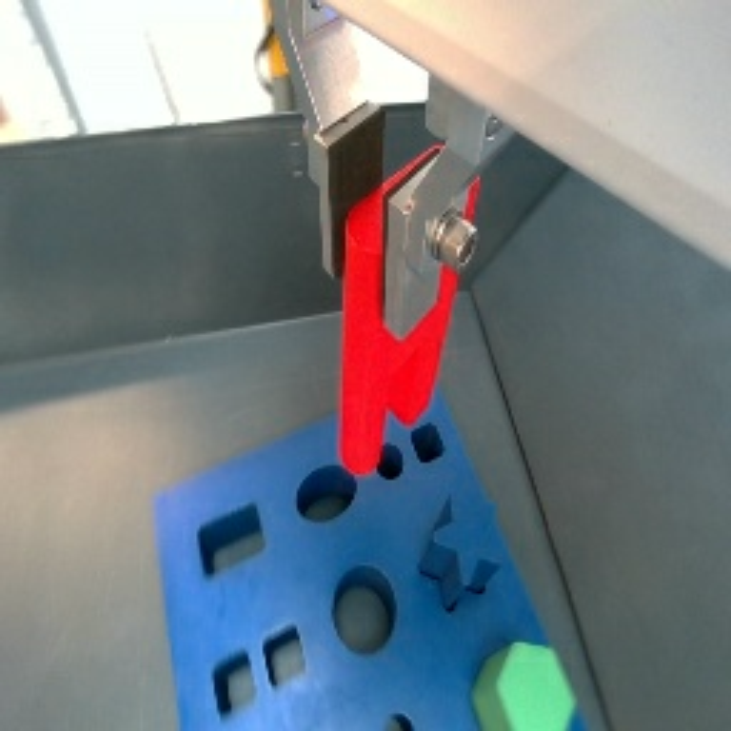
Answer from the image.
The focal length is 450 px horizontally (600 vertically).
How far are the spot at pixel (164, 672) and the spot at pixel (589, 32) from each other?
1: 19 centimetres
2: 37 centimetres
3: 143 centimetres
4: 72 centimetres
2
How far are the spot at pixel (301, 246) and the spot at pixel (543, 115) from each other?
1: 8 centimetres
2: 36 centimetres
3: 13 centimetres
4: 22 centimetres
2
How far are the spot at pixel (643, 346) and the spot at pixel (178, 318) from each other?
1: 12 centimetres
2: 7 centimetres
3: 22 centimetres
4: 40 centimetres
4
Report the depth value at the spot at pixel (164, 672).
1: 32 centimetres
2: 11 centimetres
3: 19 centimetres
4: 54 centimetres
1
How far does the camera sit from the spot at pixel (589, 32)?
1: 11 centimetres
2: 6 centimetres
2
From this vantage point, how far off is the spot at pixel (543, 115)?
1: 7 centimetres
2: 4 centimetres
1
